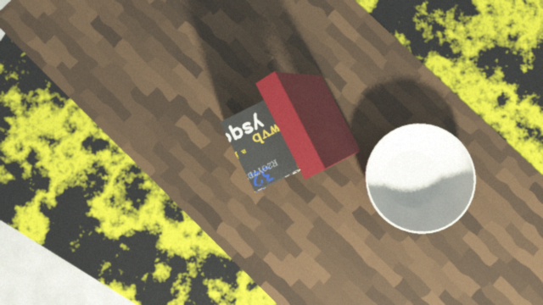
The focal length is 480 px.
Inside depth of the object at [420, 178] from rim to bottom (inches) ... 1
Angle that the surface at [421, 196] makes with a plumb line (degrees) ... 90
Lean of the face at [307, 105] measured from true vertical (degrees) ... 26
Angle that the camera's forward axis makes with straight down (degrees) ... 5
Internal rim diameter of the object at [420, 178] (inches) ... 4
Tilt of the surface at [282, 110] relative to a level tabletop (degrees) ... 26
